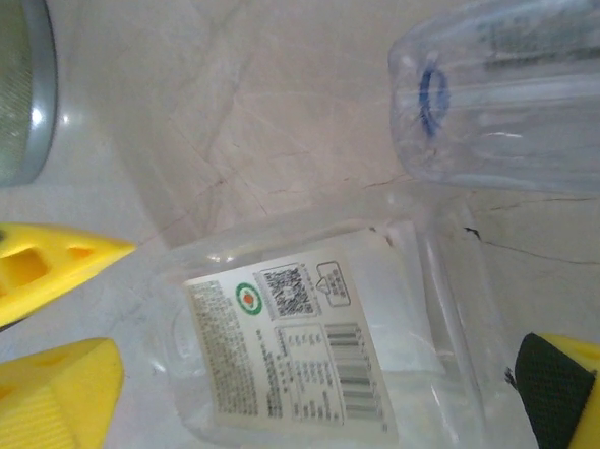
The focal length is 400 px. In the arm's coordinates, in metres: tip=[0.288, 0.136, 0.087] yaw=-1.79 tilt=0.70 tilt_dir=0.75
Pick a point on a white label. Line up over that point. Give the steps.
White label: pixel (282, 327)
Spot straight below the gripper: (432, 279)
Gap right in the image: about -0.034 m
Gap up in the image: about -0.011 m
Image right, in the arm's axes = (cos(yaw), sin(yaw)) = (cos(-1.79), sin(-1.79)) = (-0.217, -0.976)
Image up, in the arm's axes = (-sin(yaw), cos(yaw)) = (0.976, -0.217)
Move = gap right * image right + gap up * image up = -0.034 * (-0.217, -0.976) + (-0.011) * (0.976, -0.217) = (-0.003, 0.036) m
Target = tip + move = (0.288, 0.136) + (-0.003, 0.036) = (0.285, 0.172) m
Distance to move = sqrt((-0.003)^2 + 0.036^2) = 0.036 m
Lined up already (within 0.02 m)? 0.036 >= 0.02, so no
